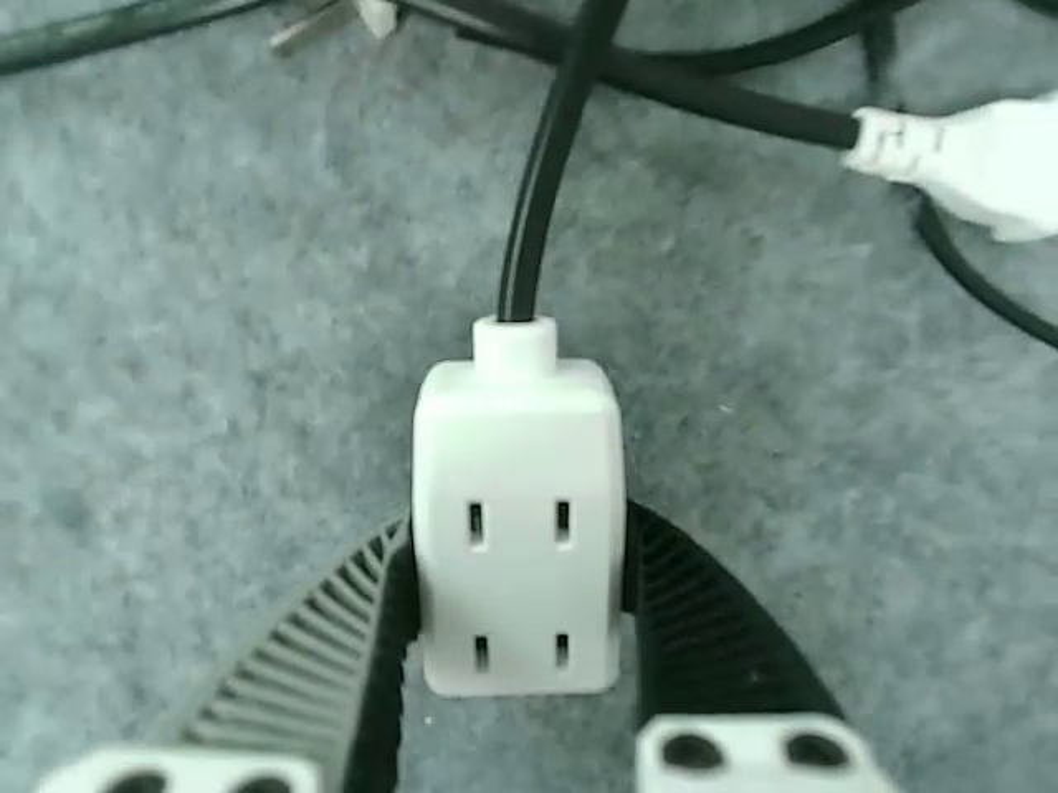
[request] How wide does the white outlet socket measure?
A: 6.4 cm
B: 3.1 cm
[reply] B
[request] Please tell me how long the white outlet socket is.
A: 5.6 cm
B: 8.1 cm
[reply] A
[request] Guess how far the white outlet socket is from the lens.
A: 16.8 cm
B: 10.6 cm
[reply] B
